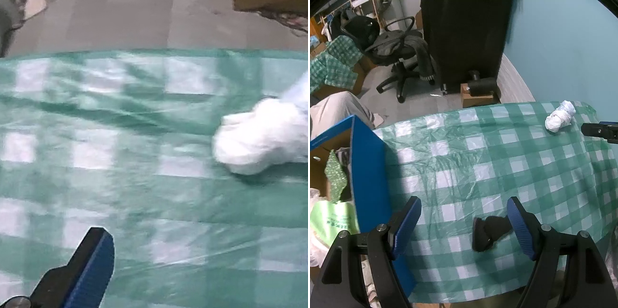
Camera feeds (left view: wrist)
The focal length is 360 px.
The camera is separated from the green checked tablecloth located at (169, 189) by 24.2 cm.
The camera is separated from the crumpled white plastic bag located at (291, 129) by 18.9 cm.
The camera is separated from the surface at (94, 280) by 10.0 cm.
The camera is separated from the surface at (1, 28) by 120.1 cm.
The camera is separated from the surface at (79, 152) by 26.7 cm.
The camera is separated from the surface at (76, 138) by 27.0 cm.
